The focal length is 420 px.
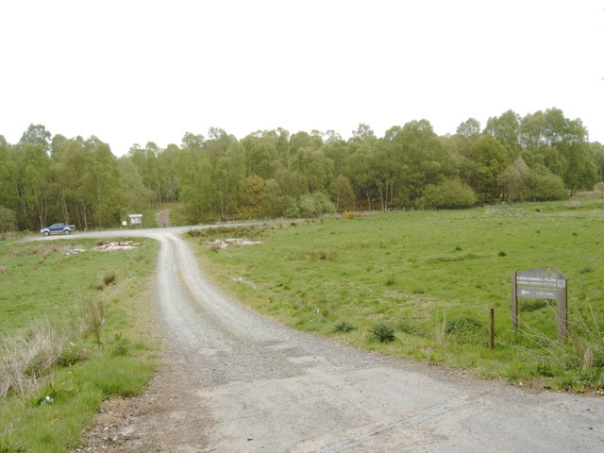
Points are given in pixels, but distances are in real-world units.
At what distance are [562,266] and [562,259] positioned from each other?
2142 mm

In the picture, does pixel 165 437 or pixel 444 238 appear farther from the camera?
pixel 444 238

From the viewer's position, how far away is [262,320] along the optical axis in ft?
52.1

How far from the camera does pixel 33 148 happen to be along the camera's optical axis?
229 ft

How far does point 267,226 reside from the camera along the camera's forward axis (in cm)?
6012

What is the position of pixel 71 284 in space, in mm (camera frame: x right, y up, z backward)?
(-14634, -3681, -26594)

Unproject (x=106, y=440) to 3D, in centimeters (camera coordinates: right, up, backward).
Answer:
(-297, -324, -635)

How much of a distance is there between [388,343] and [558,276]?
438 cm

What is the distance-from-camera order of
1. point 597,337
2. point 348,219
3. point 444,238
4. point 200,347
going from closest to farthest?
point 597,337, point 200,347, point 444,238, point 348,219

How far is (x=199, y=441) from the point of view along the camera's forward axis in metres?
6.19

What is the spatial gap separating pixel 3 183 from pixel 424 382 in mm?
81507

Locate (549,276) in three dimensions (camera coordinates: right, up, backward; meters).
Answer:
(5.65, -1.13, -9.57)

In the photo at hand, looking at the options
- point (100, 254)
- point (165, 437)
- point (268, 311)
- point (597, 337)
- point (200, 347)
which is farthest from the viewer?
point (100, 254)

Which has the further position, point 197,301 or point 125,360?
point 197,301

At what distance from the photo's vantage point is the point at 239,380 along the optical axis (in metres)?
9.12

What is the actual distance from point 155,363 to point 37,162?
73.4 metres

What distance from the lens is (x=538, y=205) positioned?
226 ft

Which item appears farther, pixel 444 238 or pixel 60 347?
pixel 444 238

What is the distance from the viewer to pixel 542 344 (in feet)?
32.5

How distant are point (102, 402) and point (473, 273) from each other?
16.7m

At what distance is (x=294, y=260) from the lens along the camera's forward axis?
31031 mm

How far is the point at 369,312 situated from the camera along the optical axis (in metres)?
15.7

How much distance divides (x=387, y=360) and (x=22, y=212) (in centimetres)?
8175
